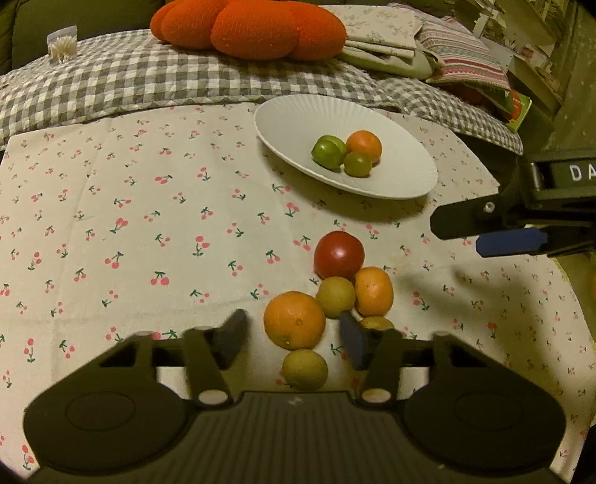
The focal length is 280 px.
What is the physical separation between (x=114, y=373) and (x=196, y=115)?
344 millimetres

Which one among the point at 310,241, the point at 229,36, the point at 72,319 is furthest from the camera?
the point at 229,36

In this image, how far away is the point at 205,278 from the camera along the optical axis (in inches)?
7.38

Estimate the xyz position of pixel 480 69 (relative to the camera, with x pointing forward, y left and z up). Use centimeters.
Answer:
(50.0, -50.4, 48.8)

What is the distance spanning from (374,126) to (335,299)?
0.270m

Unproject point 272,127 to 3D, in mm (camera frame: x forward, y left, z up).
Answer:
(276, 24, 132)

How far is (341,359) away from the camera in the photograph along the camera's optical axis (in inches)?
6.69

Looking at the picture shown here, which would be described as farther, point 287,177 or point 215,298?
point 287,177

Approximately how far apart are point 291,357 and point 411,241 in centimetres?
16.9

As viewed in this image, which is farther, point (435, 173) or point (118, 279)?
point (435, 173)

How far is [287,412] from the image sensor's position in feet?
0.181

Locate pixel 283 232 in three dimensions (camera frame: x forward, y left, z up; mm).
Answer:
(227, 9, 15)

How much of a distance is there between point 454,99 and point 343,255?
0.643 m

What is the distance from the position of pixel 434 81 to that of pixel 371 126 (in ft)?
1.390

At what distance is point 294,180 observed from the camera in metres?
0.271

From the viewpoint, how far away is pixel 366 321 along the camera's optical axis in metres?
0.171

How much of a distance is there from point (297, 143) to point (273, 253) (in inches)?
5.72

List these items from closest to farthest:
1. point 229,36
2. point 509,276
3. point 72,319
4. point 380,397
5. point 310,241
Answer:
1. point 380,397
2. point 72,319
3. point 310,241
4. point 509,276
5. point 229,36

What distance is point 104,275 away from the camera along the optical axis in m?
0.169

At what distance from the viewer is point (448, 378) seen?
0.201 feet

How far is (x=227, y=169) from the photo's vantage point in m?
0.259

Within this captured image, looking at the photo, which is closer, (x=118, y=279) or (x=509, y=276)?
(x=118, y=279)

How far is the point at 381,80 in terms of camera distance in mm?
561
